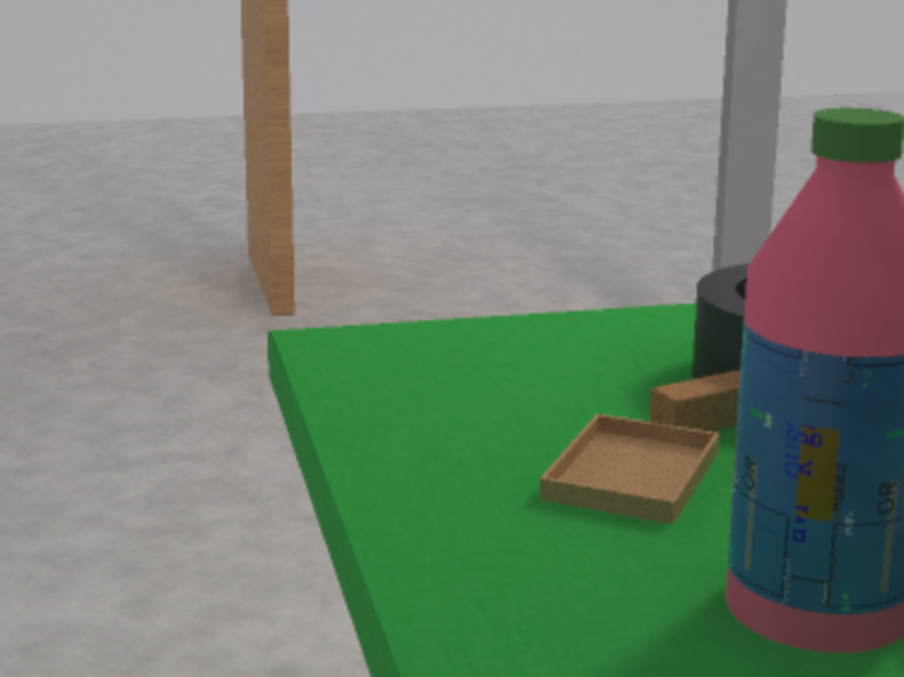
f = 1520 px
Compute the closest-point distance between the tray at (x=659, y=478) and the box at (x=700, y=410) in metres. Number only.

0.005

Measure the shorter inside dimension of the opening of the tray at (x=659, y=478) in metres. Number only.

0.055

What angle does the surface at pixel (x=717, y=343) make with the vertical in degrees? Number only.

0

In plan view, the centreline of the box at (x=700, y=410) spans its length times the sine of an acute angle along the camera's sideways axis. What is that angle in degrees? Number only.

60

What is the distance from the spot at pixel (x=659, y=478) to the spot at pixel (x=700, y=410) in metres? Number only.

0.061

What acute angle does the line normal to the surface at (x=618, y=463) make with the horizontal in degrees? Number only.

90

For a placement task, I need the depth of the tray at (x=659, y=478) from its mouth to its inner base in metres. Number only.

0.008

